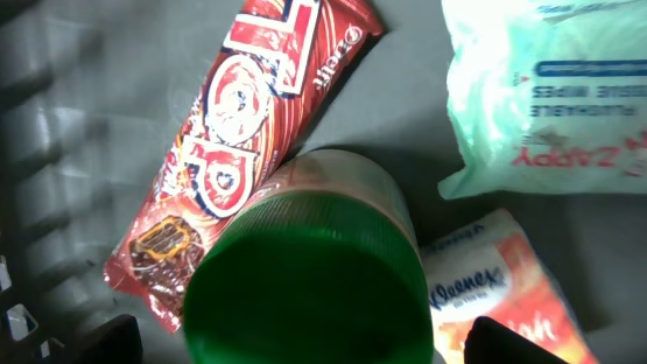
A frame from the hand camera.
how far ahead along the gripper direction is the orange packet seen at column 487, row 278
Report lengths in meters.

0.046 m

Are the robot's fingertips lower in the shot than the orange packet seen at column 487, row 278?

yes

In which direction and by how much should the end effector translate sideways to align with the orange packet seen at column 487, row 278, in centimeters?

right by 7.2 cm

